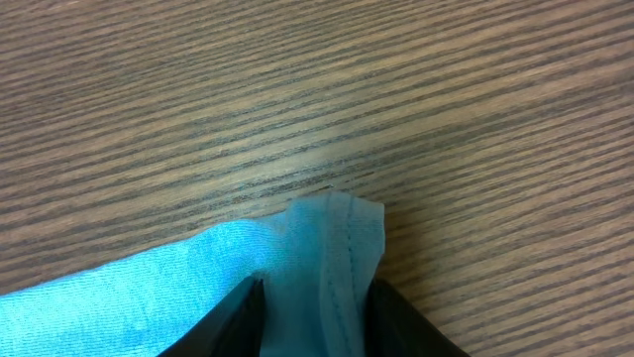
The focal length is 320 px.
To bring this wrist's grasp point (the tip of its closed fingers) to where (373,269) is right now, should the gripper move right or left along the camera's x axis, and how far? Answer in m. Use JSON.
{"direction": "right", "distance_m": 0.017}

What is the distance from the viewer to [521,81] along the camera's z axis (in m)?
0.108

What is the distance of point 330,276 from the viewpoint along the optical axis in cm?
9.1

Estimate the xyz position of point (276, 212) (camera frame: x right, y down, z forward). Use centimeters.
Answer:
(-1.2, 1.1, 10.3)

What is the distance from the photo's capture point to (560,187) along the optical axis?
10.2 centimetres

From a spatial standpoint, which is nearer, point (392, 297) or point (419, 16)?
point (392, 297)

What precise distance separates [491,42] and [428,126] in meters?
0.039

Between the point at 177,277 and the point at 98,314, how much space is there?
0.026 metres

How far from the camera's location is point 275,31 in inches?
4.43

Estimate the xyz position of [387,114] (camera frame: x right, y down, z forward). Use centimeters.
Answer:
(2.5, -2.1, 10.7)

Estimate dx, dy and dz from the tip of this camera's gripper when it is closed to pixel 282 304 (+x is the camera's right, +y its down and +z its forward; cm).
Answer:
(-0.9, 0.2, -0.1)

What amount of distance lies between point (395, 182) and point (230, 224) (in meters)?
0.054

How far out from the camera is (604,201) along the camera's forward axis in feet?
0.333

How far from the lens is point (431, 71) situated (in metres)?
0.109

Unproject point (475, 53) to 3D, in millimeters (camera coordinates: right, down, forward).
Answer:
(56, -43, 110)

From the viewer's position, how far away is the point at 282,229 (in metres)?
0.097

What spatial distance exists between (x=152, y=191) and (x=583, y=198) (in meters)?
0.139

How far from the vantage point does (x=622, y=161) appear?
103 millimetres

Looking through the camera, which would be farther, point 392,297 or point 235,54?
point 235,54

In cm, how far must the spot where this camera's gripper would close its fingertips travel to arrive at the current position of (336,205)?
2.7

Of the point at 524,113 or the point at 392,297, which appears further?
the point at 524,113

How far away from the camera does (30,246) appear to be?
0.102m

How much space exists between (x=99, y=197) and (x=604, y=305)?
0.162 meters

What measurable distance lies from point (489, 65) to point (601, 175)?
0.050m

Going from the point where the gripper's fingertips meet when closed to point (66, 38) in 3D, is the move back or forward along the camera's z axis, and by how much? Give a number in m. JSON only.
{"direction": "forward", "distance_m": 0.019}
